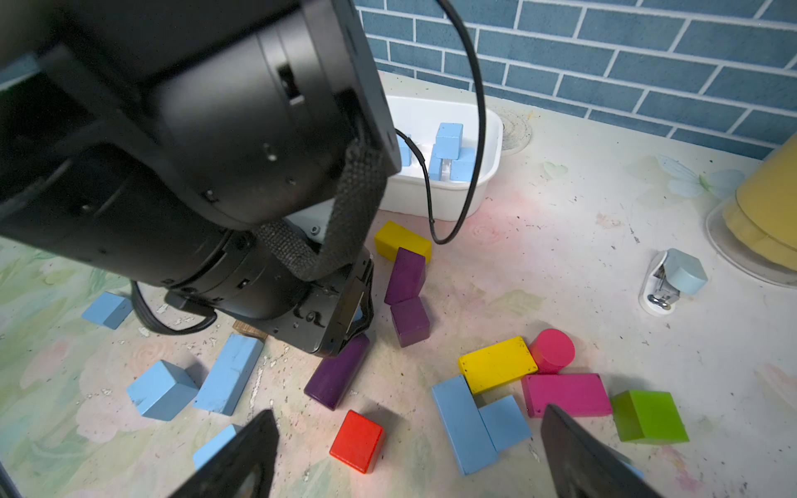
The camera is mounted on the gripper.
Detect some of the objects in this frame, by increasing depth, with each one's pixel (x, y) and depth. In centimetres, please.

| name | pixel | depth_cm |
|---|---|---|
| red cube | [357, 444] | 19.8 |
| green cube | [640, 416] | 20.1 |
| blue wooden block | [473, 449] | 20.4 |
| blue wooden block | [504, 422] | 21.3 |
| pink rectangular block | [583, 395] | 22.1 |
| blue wooden block | [162, 391] | 22.2 |
| purple block | [333, 377] | 22.6 |
| blue wooden block | [221, 392] | 23.5 |
| yellow rectangular block | [506, 362] | 23.9 |
| blue wooden block | [109, 310] | 28.2 |

